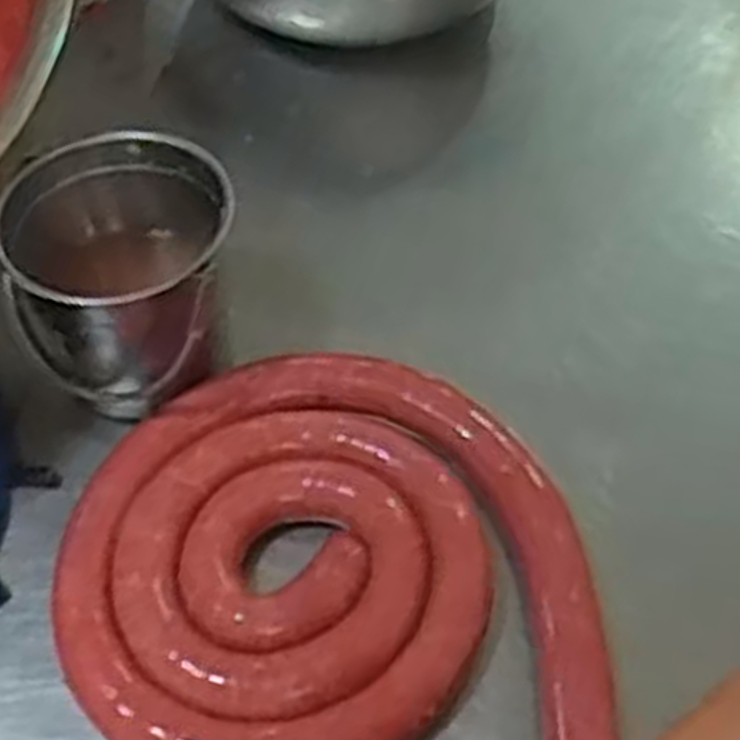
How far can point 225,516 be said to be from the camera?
67.5 centimetres

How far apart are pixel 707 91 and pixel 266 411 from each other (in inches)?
18.39

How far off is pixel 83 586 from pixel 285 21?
1.592 feet

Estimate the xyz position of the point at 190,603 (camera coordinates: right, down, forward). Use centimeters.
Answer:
(-9.5, 12.4, 65.3)

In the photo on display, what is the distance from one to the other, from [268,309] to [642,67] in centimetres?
36.8

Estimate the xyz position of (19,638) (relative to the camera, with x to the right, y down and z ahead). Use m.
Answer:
(-0.190, 0.146, 0.677)

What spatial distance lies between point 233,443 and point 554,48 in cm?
44.8

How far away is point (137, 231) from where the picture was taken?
770mm

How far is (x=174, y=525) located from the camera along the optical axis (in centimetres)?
67.6

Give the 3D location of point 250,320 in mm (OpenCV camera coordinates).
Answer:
(-82, -34, 843)

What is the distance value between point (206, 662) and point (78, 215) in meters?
0.278

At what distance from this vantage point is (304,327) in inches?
33.18

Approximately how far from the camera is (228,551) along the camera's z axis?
66.8 centimetres

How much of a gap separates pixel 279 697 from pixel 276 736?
0.019 m

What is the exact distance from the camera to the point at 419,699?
62.0cm

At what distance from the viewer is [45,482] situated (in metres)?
0.746

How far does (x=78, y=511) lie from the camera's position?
2.279 ft

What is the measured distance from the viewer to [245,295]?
0.842 metres
